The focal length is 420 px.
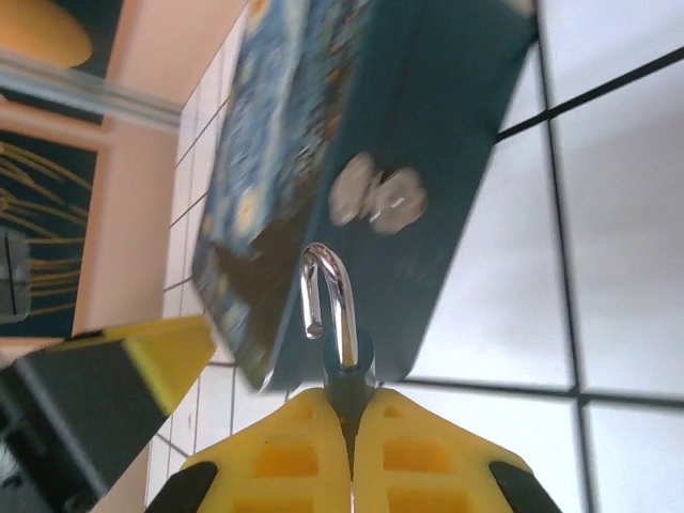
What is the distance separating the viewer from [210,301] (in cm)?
21.6

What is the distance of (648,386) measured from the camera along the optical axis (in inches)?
4.71

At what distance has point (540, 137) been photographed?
0.516 ft

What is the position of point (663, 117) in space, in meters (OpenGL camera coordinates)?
(0.096, 0.043, -0.125)

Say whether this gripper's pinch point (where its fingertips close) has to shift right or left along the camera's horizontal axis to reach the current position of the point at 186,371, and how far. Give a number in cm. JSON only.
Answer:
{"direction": "left", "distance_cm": 6.8}

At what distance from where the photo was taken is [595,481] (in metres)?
0.13

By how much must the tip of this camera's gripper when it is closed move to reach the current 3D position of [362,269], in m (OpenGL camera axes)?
(0.006, 0.031, -0.064)

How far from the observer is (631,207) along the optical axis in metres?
0.13

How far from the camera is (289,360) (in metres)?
0.15

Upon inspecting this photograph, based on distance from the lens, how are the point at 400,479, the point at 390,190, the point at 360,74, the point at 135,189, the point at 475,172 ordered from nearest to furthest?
the point at 400,479, the point at 360,74, the point at 390,190, the point at 475,172, the point at 135,189

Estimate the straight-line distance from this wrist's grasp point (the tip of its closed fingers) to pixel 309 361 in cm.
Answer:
6.5

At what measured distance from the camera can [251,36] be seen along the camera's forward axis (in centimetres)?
21.1

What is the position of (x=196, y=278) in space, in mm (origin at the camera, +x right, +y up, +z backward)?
(-84, -10, -243)

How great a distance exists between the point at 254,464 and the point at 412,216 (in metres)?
0.11

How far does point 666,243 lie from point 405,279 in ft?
0.28

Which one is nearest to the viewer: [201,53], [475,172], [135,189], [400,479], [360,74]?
[400,479]

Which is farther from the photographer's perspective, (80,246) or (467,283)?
(80,246)

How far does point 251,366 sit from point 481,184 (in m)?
0.12

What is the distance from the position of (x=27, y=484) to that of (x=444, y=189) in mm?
191

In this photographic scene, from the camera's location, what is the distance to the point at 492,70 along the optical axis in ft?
0.52

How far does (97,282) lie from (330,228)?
25.21 inches

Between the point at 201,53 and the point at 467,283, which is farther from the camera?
the point at 201,53

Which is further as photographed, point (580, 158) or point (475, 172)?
point (475, 172)

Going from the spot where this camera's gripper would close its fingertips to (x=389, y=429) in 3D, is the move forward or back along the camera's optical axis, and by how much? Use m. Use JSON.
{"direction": "back", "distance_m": 0.020}

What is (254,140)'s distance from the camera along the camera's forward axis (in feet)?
0.62

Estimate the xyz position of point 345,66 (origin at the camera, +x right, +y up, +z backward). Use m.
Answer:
(0.001, 0.062, -0.134)
